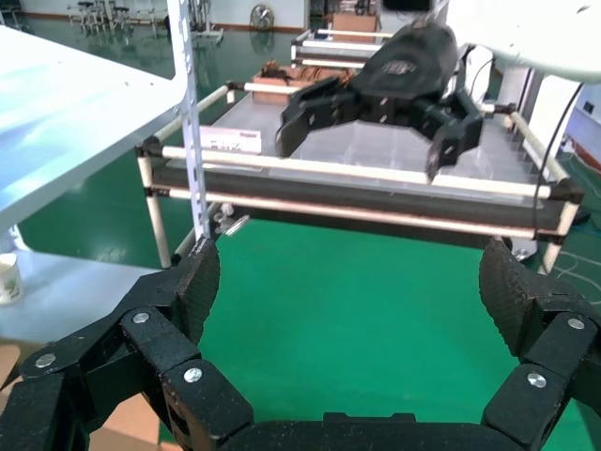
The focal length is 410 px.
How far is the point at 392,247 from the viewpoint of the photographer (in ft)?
2.546

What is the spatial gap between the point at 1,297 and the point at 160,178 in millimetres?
434

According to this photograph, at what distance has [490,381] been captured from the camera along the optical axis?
0.531m

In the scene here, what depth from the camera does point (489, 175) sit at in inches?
40.43

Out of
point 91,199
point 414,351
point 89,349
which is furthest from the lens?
point 91,199

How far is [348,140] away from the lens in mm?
1234

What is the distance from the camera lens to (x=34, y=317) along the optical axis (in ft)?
2.425

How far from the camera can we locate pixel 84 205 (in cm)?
242.7

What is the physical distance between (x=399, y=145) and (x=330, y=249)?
589 millimetres

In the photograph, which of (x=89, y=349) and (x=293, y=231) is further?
(x=293, y=231)

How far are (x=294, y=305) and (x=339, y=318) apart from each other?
75mm

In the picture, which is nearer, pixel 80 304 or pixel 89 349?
pixel 89 349

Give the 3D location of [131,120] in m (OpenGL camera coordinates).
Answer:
(-0.226, 0.141, -0.568)

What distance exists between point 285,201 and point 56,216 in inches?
72.98

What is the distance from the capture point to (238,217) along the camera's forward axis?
104.0 cm

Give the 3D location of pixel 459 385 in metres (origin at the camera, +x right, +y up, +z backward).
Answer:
(0.213, -0.214, -0.528)

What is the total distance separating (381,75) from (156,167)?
34.13 inches

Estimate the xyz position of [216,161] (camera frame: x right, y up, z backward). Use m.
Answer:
(-0.206, 0.159, -1.028)

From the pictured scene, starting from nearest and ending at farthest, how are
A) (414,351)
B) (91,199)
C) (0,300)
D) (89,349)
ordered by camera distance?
(89,349) → (414,351) → (0,300) → (91,199)

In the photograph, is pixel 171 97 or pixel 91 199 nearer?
pixel 171 97

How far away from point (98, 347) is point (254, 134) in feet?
3.382

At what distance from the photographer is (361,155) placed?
115.1cm

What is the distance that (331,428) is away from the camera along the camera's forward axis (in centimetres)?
7.2
